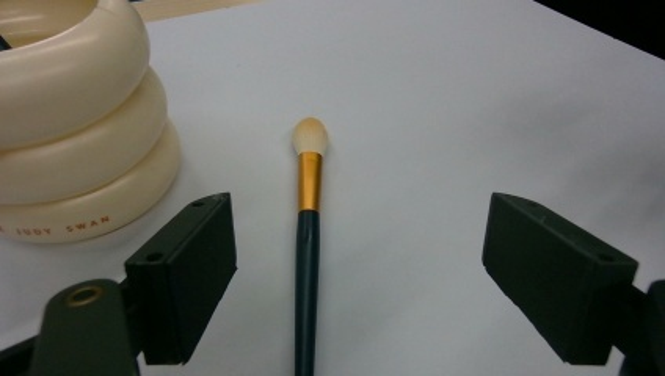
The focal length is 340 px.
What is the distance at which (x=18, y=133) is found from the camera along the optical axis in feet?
0.39

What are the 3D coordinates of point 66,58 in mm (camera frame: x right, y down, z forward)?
(-94, -46, 120)

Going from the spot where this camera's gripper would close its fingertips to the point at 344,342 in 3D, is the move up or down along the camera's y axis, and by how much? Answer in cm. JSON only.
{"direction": "down", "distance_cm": 6.6}

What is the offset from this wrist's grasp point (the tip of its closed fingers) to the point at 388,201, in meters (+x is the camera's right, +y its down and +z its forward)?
(0.026, 0.001, 0.106)

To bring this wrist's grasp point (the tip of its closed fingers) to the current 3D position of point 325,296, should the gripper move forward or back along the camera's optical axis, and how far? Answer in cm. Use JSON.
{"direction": "forward", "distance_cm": 6.1}

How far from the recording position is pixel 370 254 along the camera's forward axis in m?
0.19

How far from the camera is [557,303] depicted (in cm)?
7.2

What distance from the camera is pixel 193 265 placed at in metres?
0.07

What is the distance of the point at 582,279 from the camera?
0.07 m

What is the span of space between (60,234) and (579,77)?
17.93 inches

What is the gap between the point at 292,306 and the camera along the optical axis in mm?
169

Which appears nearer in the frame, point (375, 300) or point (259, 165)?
point (375, 300)

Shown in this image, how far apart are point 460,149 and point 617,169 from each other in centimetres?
13.0

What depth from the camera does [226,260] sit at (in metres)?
0.09

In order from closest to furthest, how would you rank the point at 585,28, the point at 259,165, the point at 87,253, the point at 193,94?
1. the point at 87,253
2. the point at 259,165
3. the point at 193,94
4. the point at 585,28

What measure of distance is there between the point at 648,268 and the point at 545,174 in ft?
0.27

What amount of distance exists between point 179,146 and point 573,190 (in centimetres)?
27.5

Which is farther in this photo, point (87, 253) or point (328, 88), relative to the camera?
point (328, 88)

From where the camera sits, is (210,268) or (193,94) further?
(193,94)

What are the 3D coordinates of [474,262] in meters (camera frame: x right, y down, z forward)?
(0.083, 0.043, 0.199)

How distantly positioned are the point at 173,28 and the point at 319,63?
0.14 m

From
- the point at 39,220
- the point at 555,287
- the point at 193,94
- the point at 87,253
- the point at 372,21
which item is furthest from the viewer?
the point at 372,21

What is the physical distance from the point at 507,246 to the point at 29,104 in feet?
0.52

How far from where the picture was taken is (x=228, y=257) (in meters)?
0.09

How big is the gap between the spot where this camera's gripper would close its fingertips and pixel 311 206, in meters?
0.09

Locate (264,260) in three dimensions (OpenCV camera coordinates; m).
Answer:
(-0.037, 0.039, 0.183)

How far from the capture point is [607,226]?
0.23 metres
